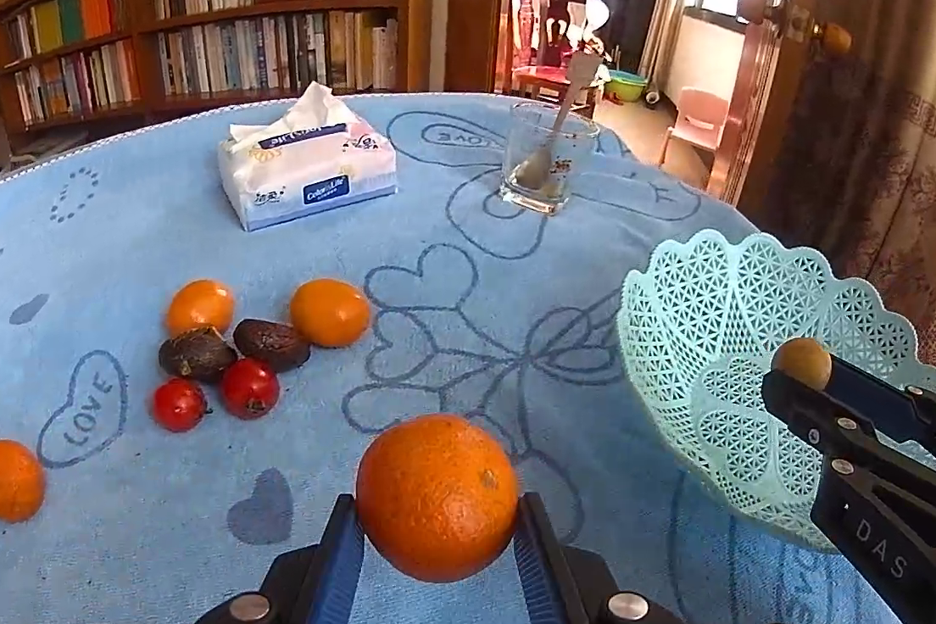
### If a caption for this image read 'the small yellow-tan fruit at (804, 360) is on the left, the tissue pack is on the right', would the caption contain an error?
yes

### For a person facing the camera, which one is on their right, the tissue pack or the small yellow-tan fruit at (804, 360)?
the tissue pack

### In a NumPy image array indexed as img[row, col] with row 0 at the top, is the row index of the small yellow-tan fruit at (804, 360) larger than that of the tissue pack?
yes

### With a gradient filter shading the lower part of the frame, which of the tissue pack or the small yellow-tan fruit at (804, 360) receives heavier shading?
the small yellow-tan fruit

